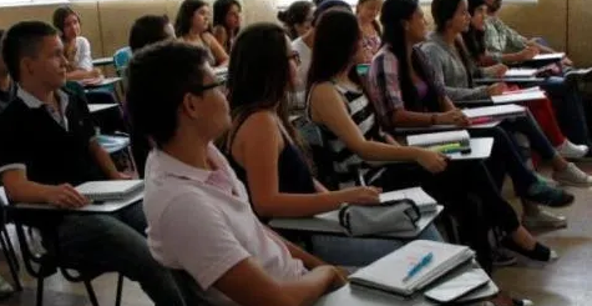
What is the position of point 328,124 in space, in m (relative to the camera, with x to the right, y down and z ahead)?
(0.12, -0.10, 2.91)

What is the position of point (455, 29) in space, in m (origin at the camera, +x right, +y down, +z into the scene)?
(0.83, -0.64, 4.23)

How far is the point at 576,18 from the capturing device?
19.2 ft

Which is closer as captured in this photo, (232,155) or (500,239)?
(232,155)

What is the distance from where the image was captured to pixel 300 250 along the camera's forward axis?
2.08 m

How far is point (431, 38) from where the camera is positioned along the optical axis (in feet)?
13.9

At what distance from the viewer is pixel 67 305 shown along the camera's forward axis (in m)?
3.46

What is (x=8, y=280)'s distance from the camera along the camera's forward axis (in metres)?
3.80

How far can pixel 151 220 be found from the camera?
5.23ft

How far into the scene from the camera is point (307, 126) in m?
3.05

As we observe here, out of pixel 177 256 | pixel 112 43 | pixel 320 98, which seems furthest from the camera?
pixel 112 43

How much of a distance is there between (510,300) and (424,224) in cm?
90

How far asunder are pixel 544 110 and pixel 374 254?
254 centimetres

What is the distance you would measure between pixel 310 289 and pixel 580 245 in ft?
8.11

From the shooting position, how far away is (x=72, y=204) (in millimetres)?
2390

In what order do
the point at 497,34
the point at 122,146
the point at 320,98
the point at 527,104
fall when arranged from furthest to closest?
the point at 497,34 → the point at 527,104 → the point at 122,146 → the point at 320,98

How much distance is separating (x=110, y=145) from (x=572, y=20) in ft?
12.4

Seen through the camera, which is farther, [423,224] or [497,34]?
[497,34]

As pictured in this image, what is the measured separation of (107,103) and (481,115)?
2690 millimetres

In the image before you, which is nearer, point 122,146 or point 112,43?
point 122,146

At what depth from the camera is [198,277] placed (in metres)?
1.53

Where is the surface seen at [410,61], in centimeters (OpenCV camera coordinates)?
(53, -42, 376)

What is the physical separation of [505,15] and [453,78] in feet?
6.75
